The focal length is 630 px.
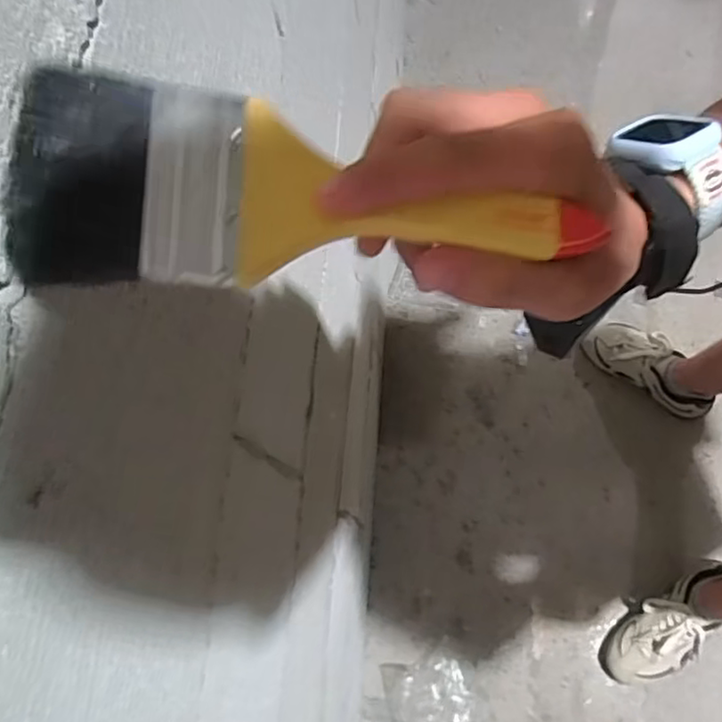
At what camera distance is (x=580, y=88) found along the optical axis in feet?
4.726

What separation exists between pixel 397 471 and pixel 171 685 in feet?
2.908

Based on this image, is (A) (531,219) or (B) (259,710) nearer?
(A) (531,219)

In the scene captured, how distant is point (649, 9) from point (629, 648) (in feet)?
4.510

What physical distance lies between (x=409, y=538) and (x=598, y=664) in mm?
391

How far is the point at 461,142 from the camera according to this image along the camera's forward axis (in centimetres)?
20.2

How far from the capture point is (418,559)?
1.127 meters

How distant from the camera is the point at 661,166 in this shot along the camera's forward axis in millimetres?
261

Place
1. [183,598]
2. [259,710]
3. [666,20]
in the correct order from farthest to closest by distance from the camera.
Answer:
[666,20] → [259,710] → [183,598]

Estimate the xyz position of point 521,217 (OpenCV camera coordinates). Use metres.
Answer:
(0.056, -0.047, 0.209)

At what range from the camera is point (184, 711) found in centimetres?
33.3

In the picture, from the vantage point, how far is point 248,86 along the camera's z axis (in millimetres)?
408

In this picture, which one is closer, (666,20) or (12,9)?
(12,9)

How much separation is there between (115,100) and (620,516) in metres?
1.130

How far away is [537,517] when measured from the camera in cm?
112.5

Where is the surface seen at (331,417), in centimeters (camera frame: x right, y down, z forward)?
(-2.8, 7.2, 77.6)

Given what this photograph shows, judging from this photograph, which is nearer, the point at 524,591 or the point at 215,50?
the point at 215,50

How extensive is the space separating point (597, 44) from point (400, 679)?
4.627 feet

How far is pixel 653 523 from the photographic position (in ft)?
3.597

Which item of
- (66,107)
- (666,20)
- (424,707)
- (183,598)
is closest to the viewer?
(66,107)

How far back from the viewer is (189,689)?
0.337m

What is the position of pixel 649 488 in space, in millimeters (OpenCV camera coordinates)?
(545, 239, 1115)

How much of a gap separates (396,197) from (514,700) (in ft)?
3.558
